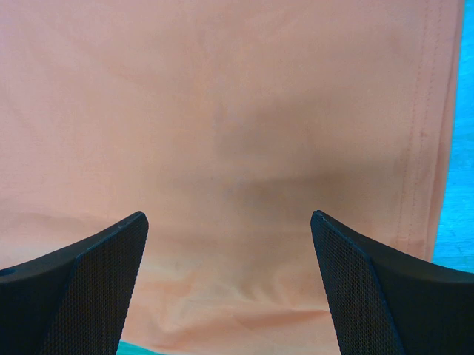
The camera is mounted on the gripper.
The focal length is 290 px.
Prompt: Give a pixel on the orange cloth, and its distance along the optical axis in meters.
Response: (223, 111), 0.200 m

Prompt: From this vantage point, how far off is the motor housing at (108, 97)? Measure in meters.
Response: not in this picture

